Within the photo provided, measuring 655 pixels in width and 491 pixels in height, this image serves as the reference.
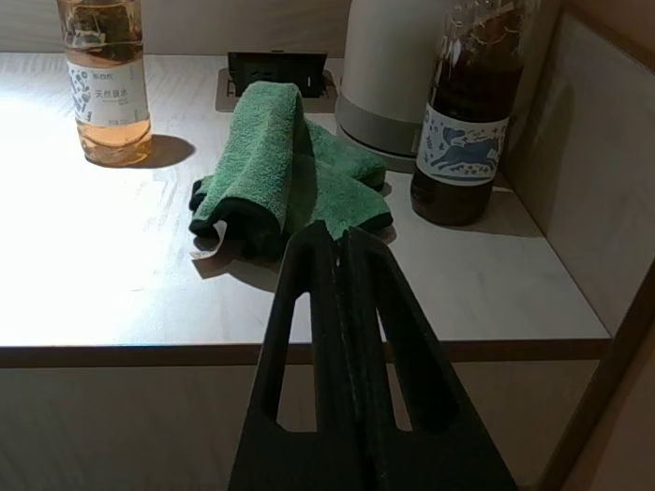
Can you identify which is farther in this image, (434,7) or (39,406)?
(434,7)

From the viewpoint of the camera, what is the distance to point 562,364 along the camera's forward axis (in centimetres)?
41.1

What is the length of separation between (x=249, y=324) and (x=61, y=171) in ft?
0.846

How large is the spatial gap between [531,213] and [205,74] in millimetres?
421

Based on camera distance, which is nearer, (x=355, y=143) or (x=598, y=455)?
(x=598, y=455)

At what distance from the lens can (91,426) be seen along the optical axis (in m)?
0.393

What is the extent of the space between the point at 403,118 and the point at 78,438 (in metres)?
0.363

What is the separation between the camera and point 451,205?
47.7 cm

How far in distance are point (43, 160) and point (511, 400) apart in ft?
1.447

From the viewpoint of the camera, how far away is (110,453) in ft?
1.347

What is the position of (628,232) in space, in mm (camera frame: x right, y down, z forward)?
(186, -8, 386)

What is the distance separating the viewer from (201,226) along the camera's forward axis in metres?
0.433

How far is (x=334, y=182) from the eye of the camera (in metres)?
0.469

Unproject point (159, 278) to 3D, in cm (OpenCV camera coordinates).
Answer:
(-11.8, 2.3, 41.7)

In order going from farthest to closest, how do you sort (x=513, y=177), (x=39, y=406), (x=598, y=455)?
(x=513, y=177) > (x=598, y=455) > (x=39, y=406)

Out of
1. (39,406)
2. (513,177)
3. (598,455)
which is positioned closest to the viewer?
(39,406)

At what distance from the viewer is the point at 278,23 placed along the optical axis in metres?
0.765

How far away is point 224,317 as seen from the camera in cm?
38.9

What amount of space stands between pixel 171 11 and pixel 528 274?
543mm

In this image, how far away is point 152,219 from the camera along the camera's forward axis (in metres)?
0.475

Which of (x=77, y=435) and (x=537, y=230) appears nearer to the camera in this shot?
(x=77, y=435)

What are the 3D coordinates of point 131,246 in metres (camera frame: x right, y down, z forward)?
(-0.147, 0.001, 0.444)

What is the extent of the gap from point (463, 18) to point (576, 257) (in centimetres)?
18.4
